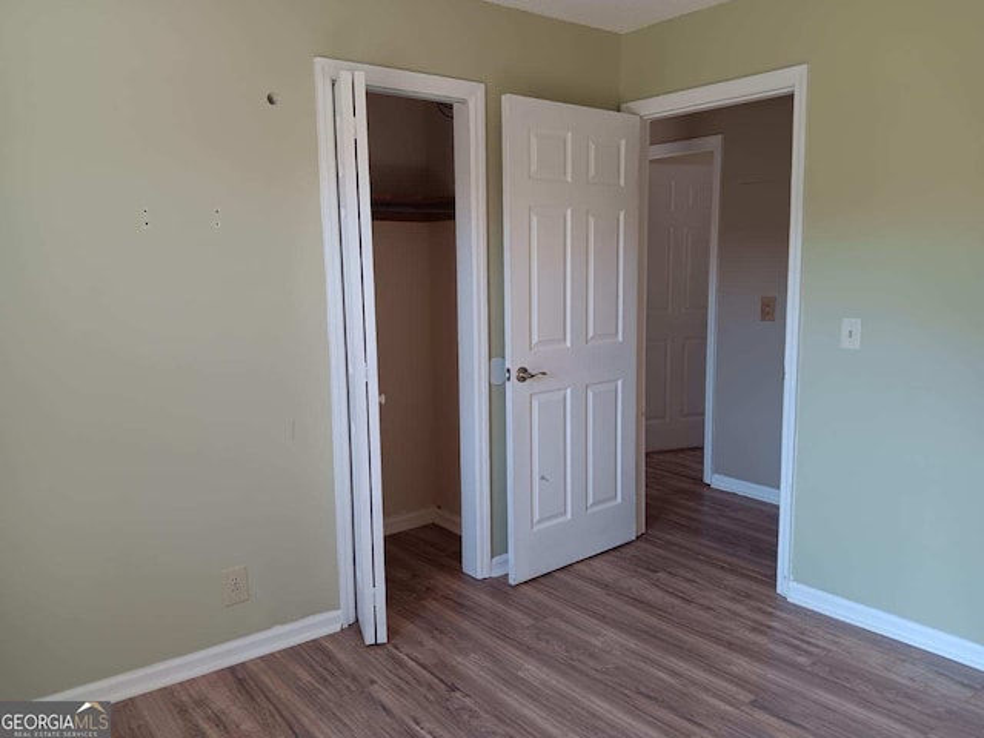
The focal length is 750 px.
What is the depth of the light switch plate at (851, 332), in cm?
293.2
